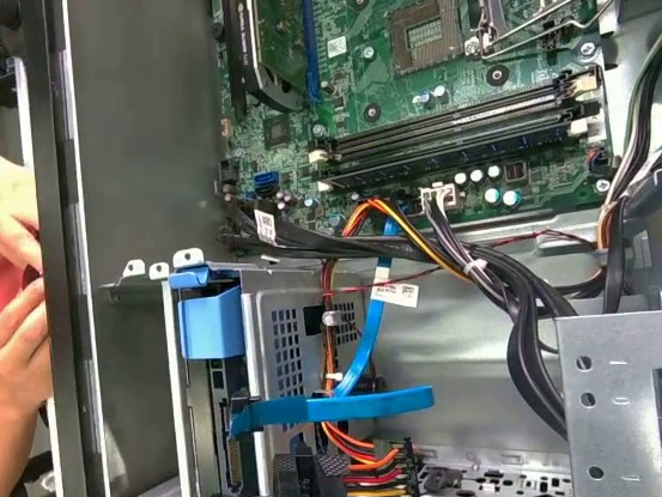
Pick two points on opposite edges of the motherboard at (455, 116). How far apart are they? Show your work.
Actual size: about 25.0 cm
Edge pixels: (222, 116), (602, 116)
Apparent size = 602 - 222 = 380 px
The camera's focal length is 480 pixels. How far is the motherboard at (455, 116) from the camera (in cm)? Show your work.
Distance from the camera = focal length * actual size / apparent size = 480 * 25.0 / 380 = 31.6 cm
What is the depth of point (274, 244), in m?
0.28
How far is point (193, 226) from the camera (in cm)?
32.6
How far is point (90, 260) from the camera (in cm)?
23.1
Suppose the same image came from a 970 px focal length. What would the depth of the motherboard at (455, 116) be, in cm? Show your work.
Distance from the camera = focal length * actual size / apparent size = 970 * 25.0 / 380 = 63.8 cm
